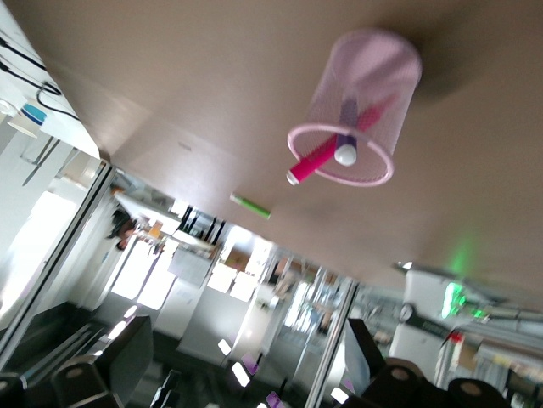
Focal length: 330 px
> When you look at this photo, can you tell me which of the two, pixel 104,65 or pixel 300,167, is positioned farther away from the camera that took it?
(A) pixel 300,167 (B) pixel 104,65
B
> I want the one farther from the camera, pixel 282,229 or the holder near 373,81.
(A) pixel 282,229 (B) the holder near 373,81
A
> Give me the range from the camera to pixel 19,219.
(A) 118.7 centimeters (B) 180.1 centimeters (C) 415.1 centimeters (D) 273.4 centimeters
D
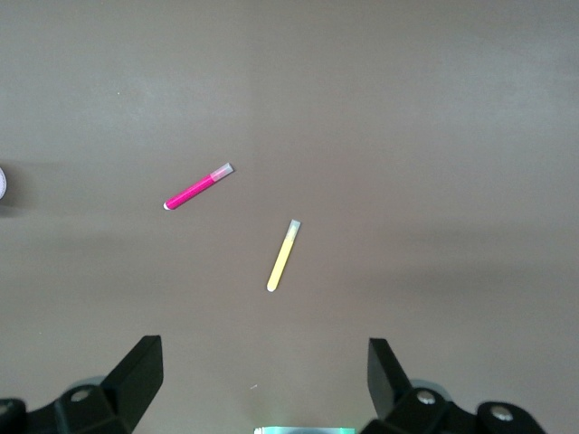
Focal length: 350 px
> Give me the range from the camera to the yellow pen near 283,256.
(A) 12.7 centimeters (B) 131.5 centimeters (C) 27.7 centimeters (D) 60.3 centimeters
D
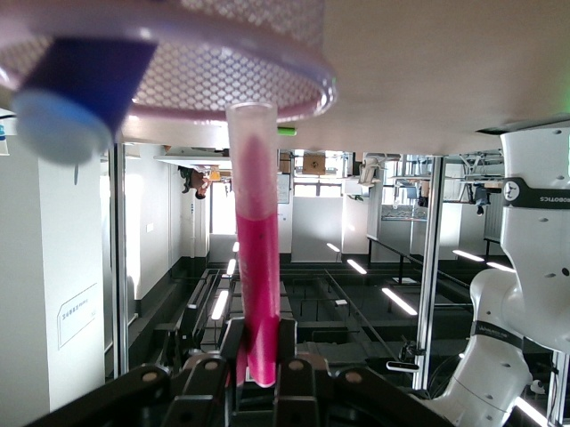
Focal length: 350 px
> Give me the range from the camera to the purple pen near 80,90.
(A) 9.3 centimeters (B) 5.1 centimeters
A
